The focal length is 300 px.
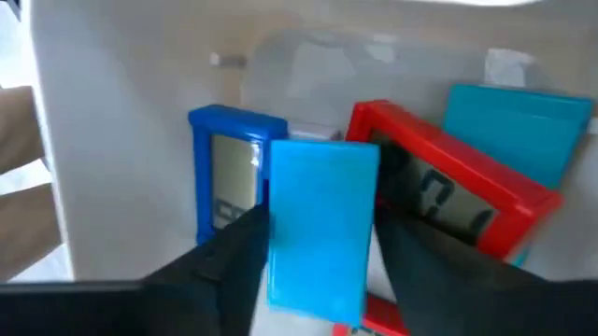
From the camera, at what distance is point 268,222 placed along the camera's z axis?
9.7 centimetres

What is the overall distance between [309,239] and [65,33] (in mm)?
89

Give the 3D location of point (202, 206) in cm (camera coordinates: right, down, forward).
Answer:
(-4.2, 1.8, 13.3)

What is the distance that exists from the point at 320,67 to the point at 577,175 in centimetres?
9.7

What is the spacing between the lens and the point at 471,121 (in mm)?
99

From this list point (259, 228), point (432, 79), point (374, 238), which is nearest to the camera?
point (259, 228)

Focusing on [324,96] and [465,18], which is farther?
[324,96]

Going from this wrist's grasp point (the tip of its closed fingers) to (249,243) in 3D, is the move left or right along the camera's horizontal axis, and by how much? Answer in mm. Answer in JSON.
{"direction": "left", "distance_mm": 23}

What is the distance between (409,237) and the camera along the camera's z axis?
0.262 ft

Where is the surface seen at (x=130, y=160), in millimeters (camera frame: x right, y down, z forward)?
(-58, -2, 105)

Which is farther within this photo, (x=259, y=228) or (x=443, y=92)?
(x=443, y=92)

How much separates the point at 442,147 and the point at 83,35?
0.105m

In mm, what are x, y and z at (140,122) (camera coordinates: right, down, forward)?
(-54, -15, 105)

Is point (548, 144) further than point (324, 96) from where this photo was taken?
No

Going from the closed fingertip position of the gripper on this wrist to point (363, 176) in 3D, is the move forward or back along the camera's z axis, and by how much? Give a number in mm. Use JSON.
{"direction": "back", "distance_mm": 20}

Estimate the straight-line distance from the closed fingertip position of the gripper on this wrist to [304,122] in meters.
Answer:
0.041

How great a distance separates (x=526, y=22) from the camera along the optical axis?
0.309 ft

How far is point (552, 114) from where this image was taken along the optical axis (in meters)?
0.090

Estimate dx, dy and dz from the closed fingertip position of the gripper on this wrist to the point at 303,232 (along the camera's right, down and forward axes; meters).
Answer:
(-0.009, 0.003, -0.013)

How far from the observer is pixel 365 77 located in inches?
4.58

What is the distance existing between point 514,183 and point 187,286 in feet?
0.267

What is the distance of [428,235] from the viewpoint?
0.078 m

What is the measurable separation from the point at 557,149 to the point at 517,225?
37 millimetres

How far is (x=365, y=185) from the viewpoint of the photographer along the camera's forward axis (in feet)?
0.294

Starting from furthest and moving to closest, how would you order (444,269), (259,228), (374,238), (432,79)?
(374,238) → (432,79) → (259,228) → (444,269)

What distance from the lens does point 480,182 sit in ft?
0.257

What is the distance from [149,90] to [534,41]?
0.127m
